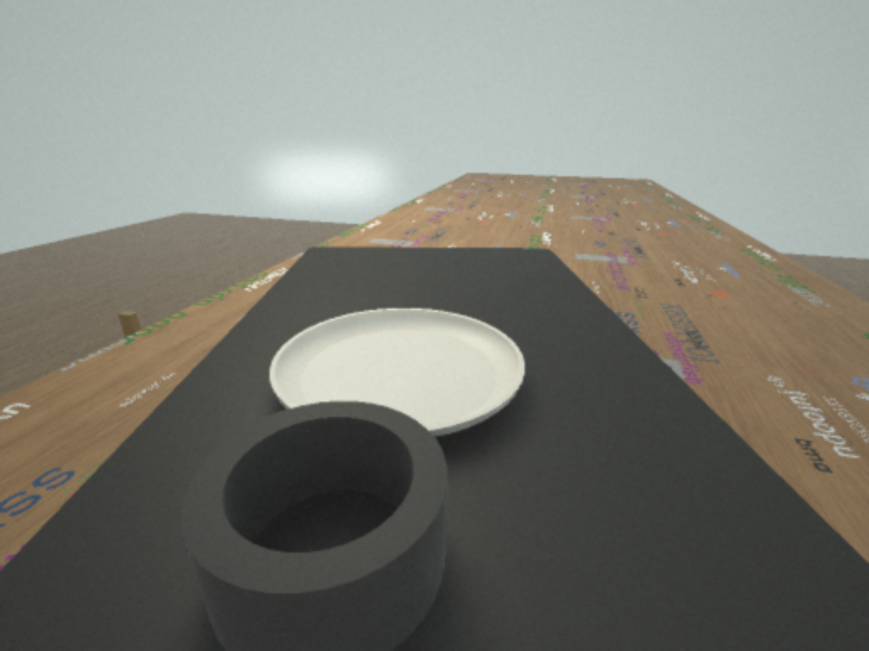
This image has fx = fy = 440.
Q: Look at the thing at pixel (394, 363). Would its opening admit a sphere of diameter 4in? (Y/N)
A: Y
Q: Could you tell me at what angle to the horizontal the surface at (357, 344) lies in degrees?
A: 1
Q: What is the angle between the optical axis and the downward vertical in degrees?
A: 66
